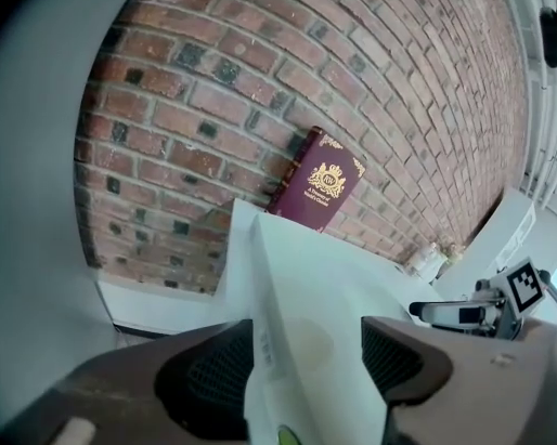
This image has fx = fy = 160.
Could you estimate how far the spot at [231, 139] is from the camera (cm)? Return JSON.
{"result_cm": 30.7}
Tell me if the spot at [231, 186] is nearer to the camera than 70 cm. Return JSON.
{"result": true}
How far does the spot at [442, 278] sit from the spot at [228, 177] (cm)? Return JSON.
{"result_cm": 173.5}
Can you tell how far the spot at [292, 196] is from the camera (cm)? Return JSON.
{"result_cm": 34.5}
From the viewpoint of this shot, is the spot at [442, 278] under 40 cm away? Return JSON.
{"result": false}
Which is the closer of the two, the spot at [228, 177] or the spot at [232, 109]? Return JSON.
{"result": "spot at [232, 109]"}
